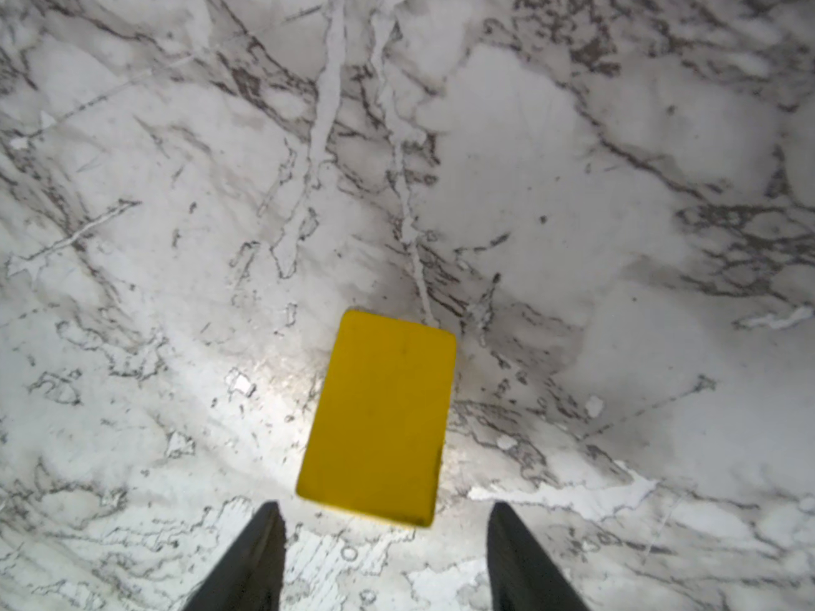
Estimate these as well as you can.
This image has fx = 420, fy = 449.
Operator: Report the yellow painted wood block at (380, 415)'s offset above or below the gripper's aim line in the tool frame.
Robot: up: 2.3 cm
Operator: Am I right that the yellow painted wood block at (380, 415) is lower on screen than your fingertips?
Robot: no
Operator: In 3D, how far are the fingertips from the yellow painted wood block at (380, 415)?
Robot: 2.5 cm
